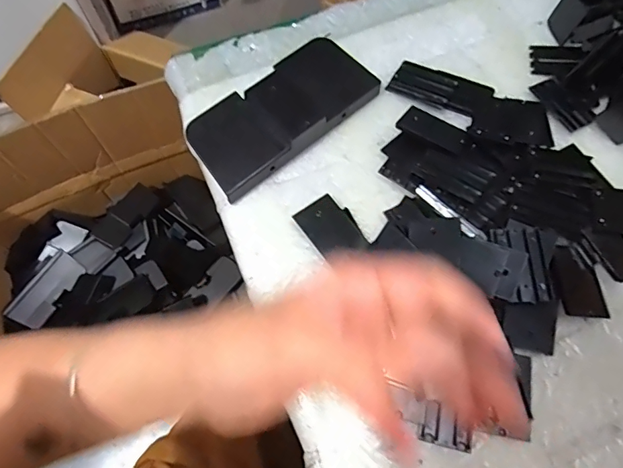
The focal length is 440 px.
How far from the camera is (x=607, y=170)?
368 millimetres

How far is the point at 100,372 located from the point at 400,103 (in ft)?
1.04

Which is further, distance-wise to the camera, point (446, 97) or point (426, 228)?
point (446, 97)

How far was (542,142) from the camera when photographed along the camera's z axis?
1.208 feet

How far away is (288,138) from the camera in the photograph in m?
0.35

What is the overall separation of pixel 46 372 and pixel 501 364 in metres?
0.21

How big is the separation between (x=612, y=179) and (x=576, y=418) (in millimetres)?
191

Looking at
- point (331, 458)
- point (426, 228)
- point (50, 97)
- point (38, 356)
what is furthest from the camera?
point (50, 97)

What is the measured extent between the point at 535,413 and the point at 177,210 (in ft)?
3.09

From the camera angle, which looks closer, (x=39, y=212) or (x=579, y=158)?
(x=579, y=158)

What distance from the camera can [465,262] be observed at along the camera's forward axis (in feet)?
1.04

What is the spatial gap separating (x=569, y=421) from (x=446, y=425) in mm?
87

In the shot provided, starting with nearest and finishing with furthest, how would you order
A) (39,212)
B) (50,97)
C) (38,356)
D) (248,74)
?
(38,356) → (248,74) → (39,212) → (50,97)

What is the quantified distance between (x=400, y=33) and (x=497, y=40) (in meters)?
0.09

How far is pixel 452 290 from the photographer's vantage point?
0.19 m

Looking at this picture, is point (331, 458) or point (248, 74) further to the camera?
point (248, 74)

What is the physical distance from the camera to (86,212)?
1055 millimetres

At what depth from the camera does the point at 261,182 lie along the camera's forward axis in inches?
14.35

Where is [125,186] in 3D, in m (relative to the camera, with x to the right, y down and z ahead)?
(-0.449, -0.114, 1.044)

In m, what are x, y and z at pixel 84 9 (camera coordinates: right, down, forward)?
(-0.602, -0.595, 1.148)

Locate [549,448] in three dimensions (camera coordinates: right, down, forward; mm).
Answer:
(159, 143, 300)

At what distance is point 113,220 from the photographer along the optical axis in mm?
996

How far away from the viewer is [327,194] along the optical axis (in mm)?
355
